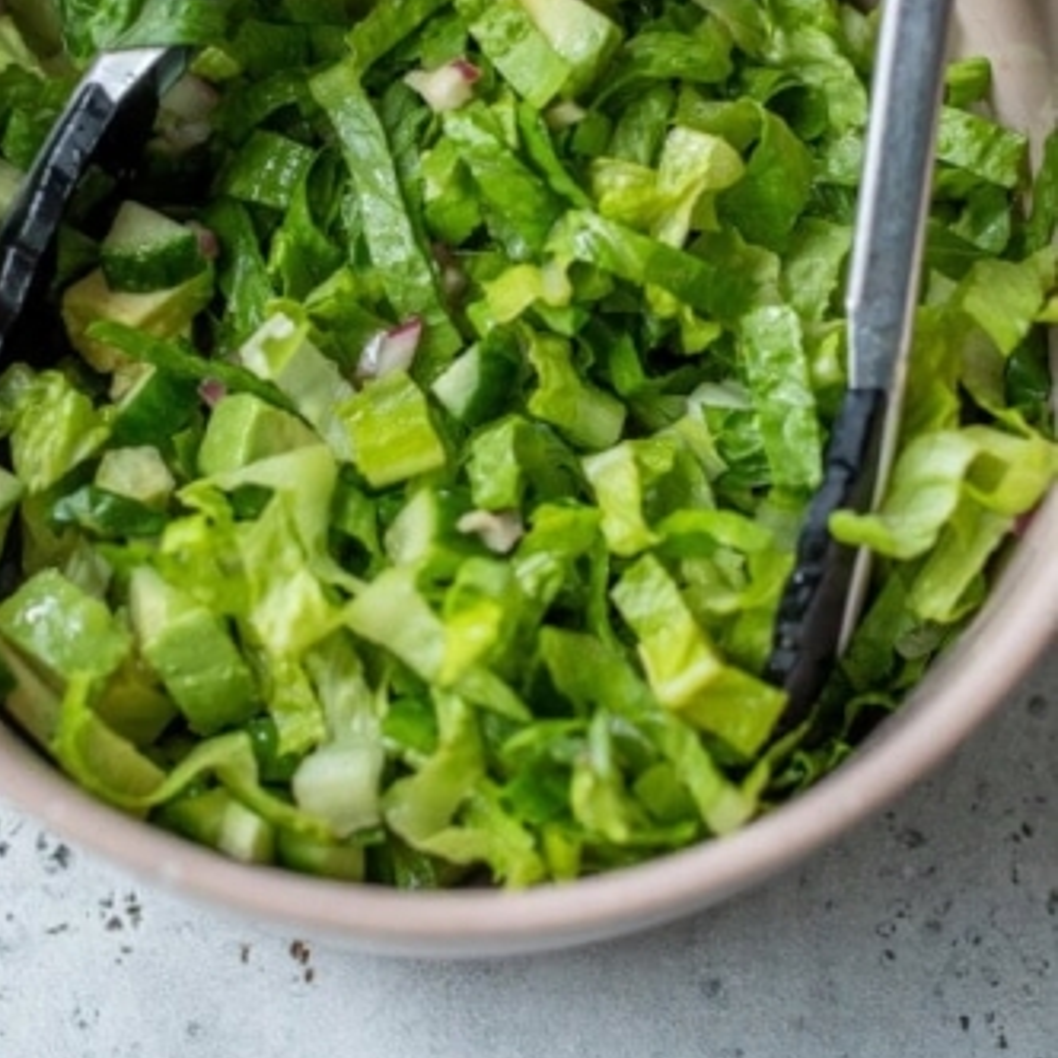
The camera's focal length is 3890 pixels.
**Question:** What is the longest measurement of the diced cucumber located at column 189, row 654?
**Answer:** Roughly 0.028 meters at its longest.

